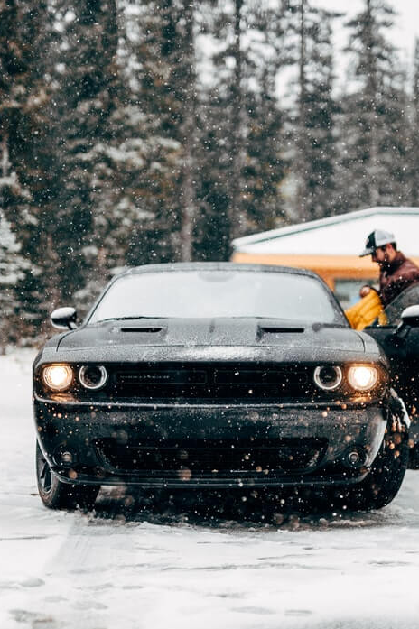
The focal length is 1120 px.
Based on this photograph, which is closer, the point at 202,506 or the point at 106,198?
the point at 202,506

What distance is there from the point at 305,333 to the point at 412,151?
60353mm

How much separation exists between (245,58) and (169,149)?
19.9 ft

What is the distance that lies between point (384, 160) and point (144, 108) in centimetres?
1332

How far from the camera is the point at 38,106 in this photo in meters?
40.9

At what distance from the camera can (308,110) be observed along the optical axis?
52.3 m

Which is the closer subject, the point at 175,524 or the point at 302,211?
the point at 175,524

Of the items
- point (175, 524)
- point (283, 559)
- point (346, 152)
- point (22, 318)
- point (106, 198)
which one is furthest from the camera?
point (346, 152)

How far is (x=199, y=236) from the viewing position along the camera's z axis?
164ft

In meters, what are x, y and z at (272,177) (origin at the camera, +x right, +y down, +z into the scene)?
(2.94, -6.42, 52.65)

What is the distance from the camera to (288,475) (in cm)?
562

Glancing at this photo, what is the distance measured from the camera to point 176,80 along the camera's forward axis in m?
47.4

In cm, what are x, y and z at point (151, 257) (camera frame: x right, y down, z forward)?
(-242, -237, 4682)

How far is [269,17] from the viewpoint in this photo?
49375 mm

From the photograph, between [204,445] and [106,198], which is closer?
[204,445]

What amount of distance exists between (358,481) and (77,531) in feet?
4.79

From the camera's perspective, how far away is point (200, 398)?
5.64 m

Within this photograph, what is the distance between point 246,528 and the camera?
231 inches

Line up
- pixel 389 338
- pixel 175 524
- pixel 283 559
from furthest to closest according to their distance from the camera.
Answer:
pixel 389 338 → pixel 175 524 → pixel 283 559

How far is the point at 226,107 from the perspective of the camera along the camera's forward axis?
163 ft

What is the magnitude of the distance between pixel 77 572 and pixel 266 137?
4843cm

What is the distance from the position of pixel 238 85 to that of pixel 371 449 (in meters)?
45.0

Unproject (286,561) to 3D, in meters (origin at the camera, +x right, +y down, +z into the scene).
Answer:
(0.34, 1.10, 4.94)
